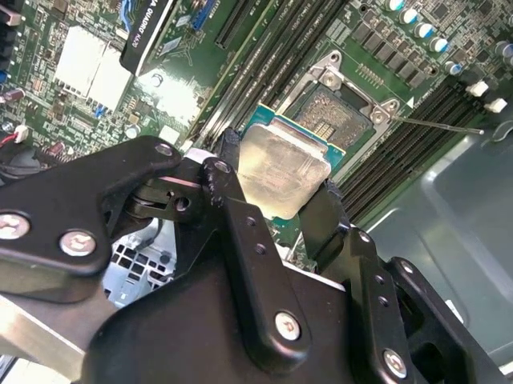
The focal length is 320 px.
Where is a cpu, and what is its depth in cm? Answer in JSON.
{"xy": [282, 171], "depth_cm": 14.4}
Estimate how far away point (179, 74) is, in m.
0.223
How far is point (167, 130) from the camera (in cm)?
24.5
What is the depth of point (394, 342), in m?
0.073
